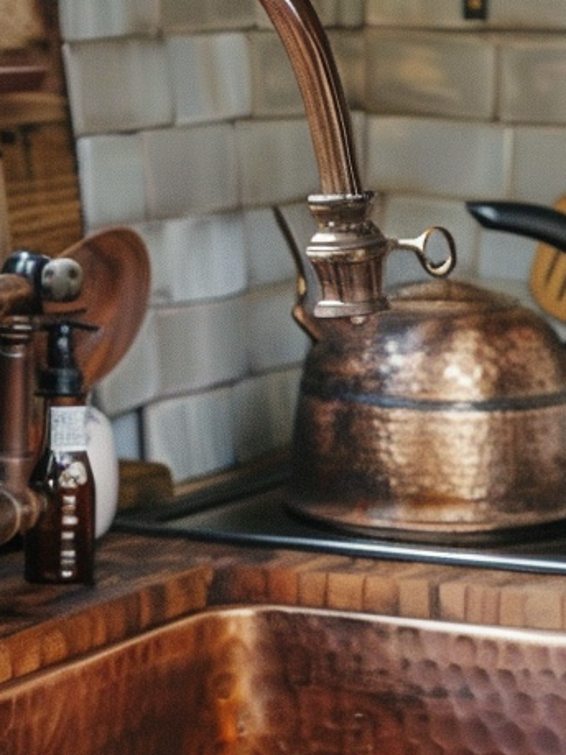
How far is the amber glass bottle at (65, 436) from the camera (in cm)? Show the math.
Edge pixels: (60, 322), (58, 583)
Physical size ≈ 20.9 cm
Size in pixels = √((60 − 58)² + (583 − 322)²) = 261 px
Focal length ≈ 2600 px
Distance from the camera = focal length × physical size / size in pixels = 2600 × 20.9 / 261 = 208.2 cm
